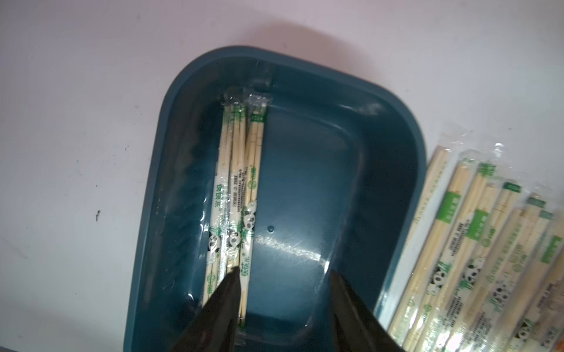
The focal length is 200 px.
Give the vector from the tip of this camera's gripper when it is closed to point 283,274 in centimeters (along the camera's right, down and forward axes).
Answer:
(0.1, 4.3, 9.8)

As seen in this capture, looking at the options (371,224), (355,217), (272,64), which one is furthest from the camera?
(355,217)

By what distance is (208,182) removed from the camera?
17.9 cm

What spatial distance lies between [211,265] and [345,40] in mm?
218

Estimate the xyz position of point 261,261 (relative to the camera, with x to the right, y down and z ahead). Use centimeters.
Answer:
(-2.0, 8.0, 19.2)

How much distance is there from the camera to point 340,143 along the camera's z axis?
0.176 metres

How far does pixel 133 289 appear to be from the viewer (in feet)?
0.423

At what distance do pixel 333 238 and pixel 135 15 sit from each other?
252 mm

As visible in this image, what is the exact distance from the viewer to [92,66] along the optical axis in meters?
0.170

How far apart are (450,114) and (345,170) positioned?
102mm

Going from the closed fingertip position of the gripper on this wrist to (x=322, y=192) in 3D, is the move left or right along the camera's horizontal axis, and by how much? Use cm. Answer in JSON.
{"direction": "right", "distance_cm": 3.7}

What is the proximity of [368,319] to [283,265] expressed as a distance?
5.32 inches

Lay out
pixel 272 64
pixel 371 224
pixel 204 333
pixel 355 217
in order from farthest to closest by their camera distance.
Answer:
pixel 355 217, pixel 371 224, pixel 272 64, pixel 204 333

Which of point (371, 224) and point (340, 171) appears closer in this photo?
point (371, 224)

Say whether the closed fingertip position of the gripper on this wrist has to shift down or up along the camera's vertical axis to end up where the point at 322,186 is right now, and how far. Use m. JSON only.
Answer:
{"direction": "up", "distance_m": 0.039}

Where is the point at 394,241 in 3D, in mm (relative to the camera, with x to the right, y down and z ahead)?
(74, 43, 131)

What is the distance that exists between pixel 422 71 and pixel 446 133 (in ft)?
0.183

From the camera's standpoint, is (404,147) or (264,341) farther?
(264,341)

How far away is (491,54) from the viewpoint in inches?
6.56

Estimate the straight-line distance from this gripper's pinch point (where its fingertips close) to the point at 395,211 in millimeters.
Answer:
92

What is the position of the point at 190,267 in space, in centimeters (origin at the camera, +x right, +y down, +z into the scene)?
(-8.8, 8.4, 18.9)

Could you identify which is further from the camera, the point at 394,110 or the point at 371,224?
the point at 371,224

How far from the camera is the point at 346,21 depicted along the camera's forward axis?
16.4 centimetres

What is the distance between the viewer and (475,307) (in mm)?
196

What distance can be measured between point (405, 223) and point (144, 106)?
0.734 ft

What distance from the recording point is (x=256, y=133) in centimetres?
16.5

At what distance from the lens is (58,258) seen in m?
0.195
